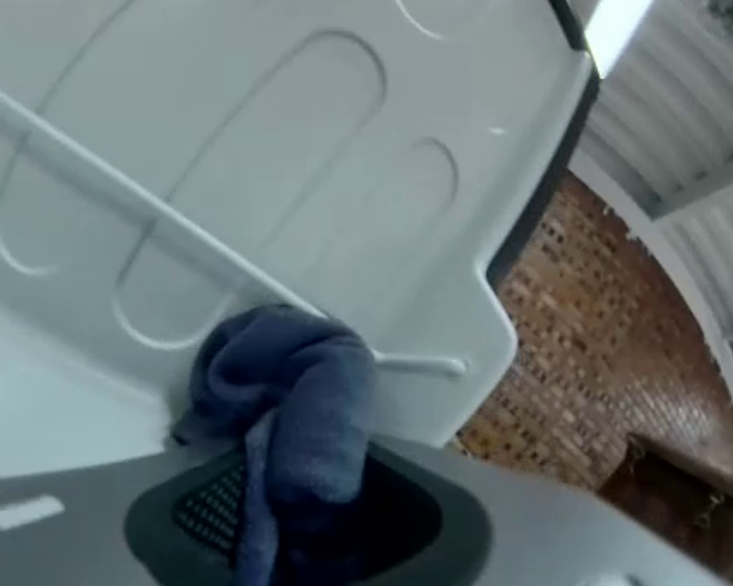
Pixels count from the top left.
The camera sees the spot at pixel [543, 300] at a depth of 1475 mm.
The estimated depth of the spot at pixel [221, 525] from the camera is 61 mm.
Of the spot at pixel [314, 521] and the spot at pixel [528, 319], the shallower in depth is the spot at pixel [314, 521].
